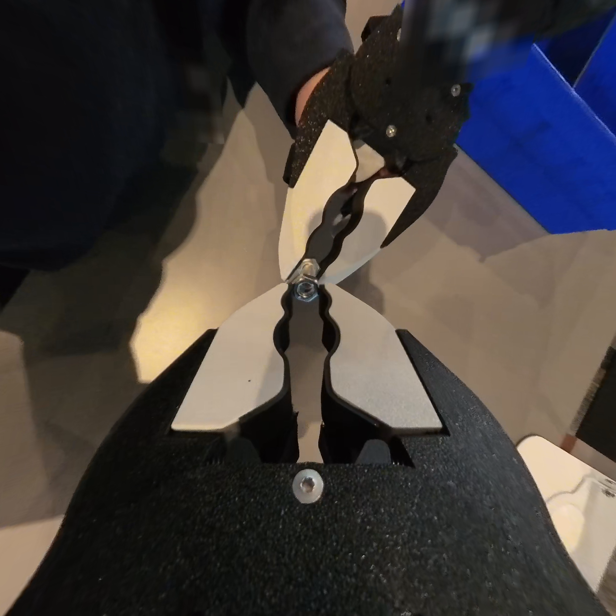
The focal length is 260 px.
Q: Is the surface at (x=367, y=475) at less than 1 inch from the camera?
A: No
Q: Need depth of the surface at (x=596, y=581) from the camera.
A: ~13.5 inches
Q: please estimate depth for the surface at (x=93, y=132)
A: ~4.8 inches
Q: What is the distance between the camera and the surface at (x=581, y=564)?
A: ~13.2 inches
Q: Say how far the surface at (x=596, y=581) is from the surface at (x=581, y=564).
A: ~1.6 inches
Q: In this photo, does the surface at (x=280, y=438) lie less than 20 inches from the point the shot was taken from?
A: Yes
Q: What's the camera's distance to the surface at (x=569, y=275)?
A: ~12.6 inches
